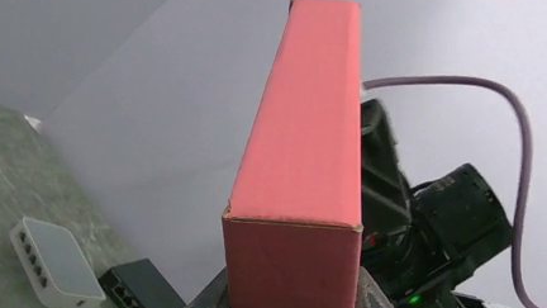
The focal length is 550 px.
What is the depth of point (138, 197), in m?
0.83
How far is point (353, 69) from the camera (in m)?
0.15
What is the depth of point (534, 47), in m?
0.77
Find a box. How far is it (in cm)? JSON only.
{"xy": [291, 217], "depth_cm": 9.9}
